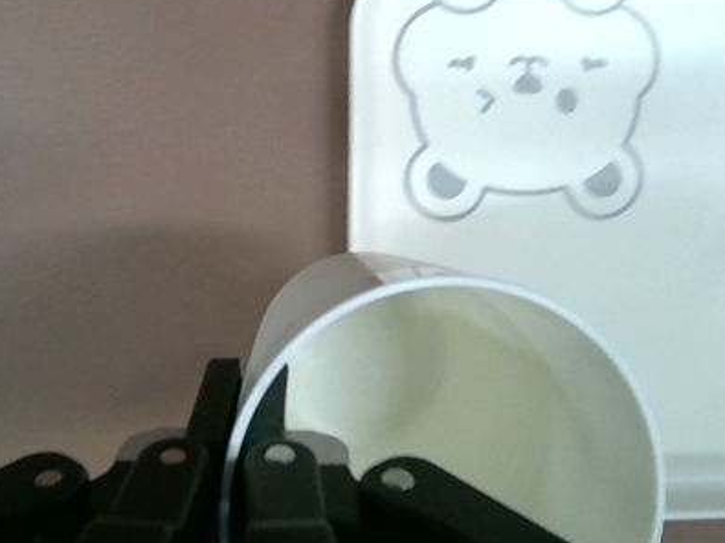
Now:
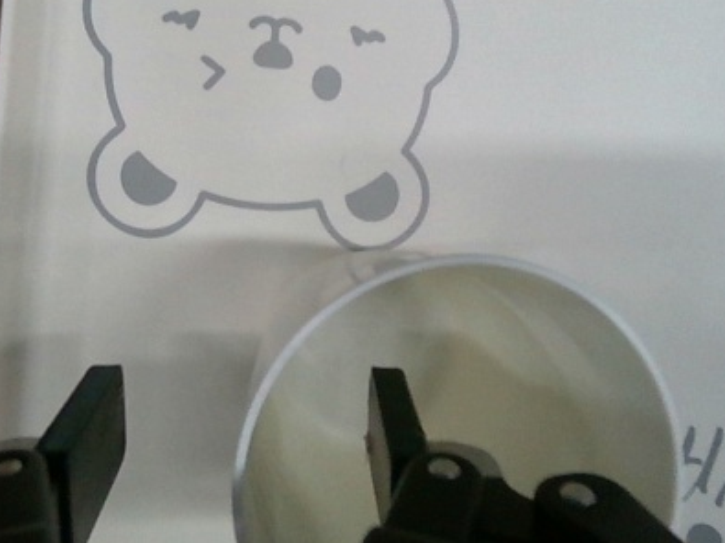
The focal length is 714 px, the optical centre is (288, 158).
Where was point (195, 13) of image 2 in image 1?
[471, 59]
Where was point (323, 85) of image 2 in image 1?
[564, 102]
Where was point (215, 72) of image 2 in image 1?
[488, 100]
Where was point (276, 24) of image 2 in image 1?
[528, 62]
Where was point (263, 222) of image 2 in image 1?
[527, 204]
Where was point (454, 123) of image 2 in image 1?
[659, 121]
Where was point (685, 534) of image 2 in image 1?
out of view
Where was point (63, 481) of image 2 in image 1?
on the gripper
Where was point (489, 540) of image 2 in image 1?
on the gripper
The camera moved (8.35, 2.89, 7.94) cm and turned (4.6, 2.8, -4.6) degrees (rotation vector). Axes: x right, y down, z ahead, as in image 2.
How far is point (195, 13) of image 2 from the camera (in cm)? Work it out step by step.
Same point in image 1: (471, 59)
Lens distortion: small
Corrected for the turn = (471, 59) rotated by (-4.6, -2.8, 4.6) degrees = (438, 131)
Shift in x = 438 − 195 = 243 px
Pixels from centre = 438 − 288 = 150 px
Depth = (focal length × move right − pixels from centre × move ahead) ÷ shift = (714 × 8.35 − 150 × 7.94) ÷ 243 = (5961.9 − 1191) ÷ 243 = 4770.9 ÷ 243 = 19.6 cm
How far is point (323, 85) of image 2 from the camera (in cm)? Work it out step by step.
Same point in image 1: (564, 102)
Lens distortion: small
Corrected for the turn = (564, 102) rotated by (-4.6, -2.8, 4.6) degrees = (525, 180)
Shift in x = 525 − 323 = 202 px
Pixels from centre = 525 − 288 = 237 px
Depth = (focal length × move right − pixels from centre × move ahead) ÷ shift = (714 × 8.35 − 237 × 7.94) ÷ 202 = (5961.9 − 1881.78) ÷ 202 = 4080.12 ÷ 202 = 20.2 cm
